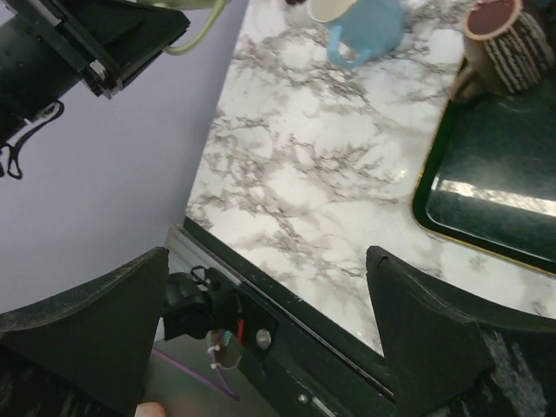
With x increasing rightward, is the step dx from the dark tray at pixel 485,193 to the image centre positive?
Answer:
no
Sorting the image centre and the dark tray at pixel 485,193 by x ascending, which comes first, the centre or the object?
Answer:
the centre
